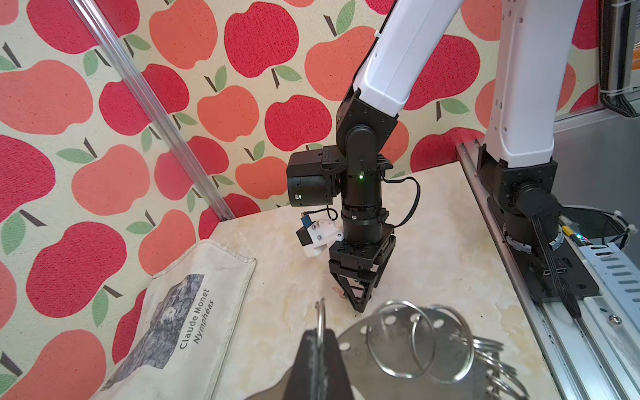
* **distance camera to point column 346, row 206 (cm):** 38.4
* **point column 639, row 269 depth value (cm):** 35.3
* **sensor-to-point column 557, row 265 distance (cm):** 37.4
